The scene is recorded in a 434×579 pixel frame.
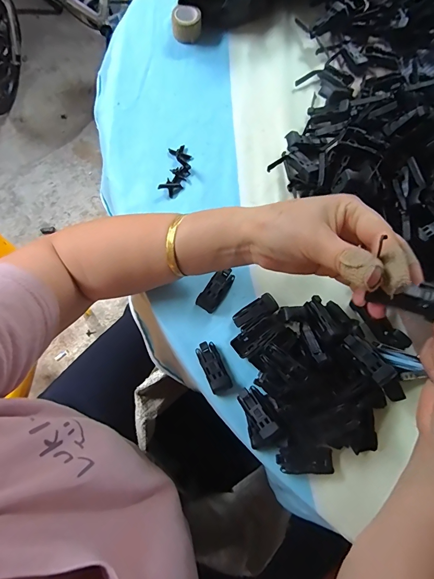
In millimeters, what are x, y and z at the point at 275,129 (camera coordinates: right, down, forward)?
(71, -194, 414)

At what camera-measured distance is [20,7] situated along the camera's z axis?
1.63m

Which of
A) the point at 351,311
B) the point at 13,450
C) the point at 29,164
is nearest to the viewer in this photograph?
the point at 13,450

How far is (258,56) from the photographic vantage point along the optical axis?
450mm

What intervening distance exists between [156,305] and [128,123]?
23.0cm

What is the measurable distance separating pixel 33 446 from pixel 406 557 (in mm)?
270

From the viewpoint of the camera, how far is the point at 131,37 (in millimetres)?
454

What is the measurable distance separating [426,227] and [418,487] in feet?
0.77

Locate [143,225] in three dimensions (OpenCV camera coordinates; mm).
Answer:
(-66, -58, 305)

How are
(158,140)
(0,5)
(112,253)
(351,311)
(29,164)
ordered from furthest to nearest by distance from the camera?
(29,164) > (0,5) > (158,140) > (351,311) > (112,253)

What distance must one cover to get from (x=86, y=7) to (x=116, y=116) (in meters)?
1.30

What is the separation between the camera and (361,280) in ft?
0.66

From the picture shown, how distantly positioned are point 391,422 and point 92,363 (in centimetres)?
48.8

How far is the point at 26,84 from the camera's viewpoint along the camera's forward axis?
5.090ft

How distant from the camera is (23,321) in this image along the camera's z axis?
253 mm

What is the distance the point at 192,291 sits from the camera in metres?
0.35

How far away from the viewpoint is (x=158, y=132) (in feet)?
1.33

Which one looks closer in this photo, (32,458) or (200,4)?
(32,458)

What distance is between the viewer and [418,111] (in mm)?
341

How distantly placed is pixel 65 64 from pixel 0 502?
6.245ft

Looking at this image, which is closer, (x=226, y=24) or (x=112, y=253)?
(x=112, y=253)

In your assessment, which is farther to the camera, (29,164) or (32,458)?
(29,164)

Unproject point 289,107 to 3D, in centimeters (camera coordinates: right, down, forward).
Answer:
(9.0, -22.7, 42.6)
